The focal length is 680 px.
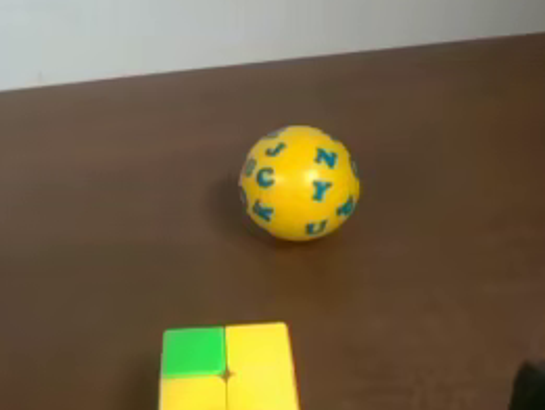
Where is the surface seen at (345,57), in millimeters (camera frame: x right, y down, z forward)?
(66, -136, 623)

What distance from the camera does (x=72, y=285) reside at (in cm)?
37.5

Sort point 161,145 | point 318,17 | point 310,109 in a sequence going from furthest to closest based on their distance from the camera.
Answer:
point 318,17, point 310,109, point 161,145

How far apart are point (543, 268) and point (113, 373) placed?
0.229m

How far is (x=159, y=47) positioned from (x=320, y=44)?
14.8cm

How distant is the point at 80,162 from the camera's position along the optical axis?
1.598ft

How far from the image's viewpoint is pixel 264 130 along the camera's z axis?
0.514 m

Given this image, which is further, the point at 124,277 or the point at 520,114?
the point at 520,114

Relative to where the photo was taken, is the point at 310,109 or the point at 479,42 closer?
the point at 310,109

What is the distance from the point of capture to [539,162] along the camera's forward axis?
1.519 feet

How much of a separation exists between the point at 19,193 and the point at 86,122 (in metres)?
0.104

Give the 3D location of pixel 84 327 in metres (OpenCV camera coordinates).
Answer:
(-0.098, 0.063, 0.349)

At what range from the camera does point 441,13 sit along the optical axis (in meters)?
0.623

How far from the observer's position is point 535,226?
1.332ft

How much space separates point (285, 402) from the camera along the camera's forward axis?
9.63 inches

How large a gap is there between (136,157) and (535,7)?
39.7cm

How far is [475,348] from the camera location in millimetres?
332

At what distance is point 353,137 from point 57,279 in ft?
0.772

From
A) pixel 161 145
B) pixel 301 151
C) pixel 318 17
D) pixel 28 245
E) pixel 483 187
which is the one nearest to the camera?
pixel 301 151

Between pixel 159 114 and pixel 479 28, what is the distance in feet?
1.019

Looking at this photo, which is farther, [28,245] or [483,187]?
[483,187]

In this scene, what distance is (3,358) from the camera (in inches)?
13.09

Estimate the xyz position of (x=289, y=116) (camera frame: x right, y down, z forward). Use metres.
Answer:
(0.012, -0.070, 0.533)
